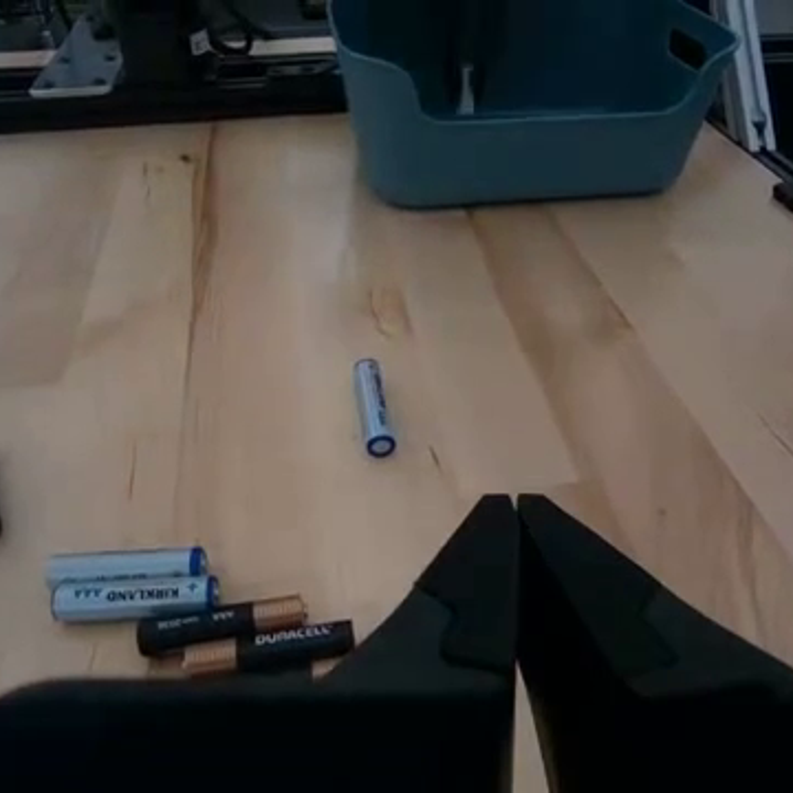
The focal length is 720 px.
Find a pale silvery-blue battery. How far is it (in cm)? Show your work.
Location: (161, 562)
Edges: (46, 571), (206, 559)
Apparent span = sqrt((206 - 46)^2 + (571 - 559)^2) = 160 px
Real span: about 4.4 cm
Distance = focal length * real span / apparent span = 720 * 4.4 / 160 = 19.8 cm
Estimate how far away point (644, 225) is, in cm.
37.5
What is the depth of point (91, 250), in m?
0.35
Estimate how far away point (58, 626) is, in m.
0.20
